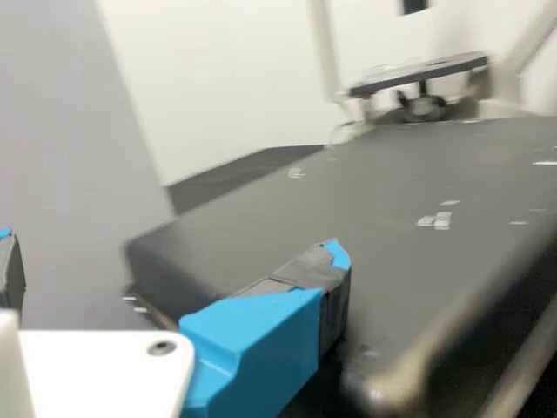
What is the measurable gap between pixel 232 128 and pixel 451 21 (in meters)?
0.682

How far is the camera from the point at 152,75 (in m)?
1.053

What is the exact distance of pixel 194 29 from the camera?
110.9cm

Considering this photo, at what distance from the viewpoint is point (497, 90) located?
1.664ft

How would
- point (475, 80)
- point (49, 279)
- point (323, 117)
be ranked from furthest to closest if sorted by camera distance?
point (323, 117) → point (475, 80) → point (49, 279)

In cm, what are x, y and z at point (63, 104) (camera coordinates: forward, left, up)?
(31.1, 16.9, 8.4)

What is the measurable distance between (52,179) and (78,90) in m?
0.075

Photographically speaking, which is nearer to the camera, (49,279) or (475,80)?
(49,279)

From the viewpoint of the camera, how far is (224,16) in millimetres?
1157

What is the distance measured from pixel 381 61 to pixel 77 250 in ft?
2.401

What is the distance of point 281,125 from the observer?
1.165 meters

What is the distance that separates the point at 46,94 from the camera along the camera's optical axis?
303 millimetres

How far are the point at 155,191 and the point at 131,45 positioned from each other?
803 mm

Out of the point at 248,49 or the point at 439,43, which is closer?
the point at 439,43

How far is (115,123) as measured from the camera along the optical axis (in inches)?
13.36

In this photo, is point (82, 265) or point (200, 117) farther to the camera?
point (200, 117)

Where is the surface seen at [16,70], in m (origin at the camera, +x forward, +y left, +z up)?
(0.290, 0.190, 0.103)

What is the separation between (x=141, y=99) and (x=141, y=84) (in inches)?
1.49

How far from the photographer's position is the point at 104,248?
1.116 feet

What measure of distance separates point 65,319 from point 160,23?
94.6cm

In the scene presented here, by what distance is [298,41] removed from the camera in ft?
3.355

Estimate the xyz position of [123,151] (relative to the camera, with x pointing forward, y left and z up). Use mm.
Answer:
(346, 135, 52)

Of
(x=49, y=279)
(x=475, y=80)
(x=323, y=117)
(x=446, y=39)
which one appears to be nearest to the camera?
(x=49, y=279)
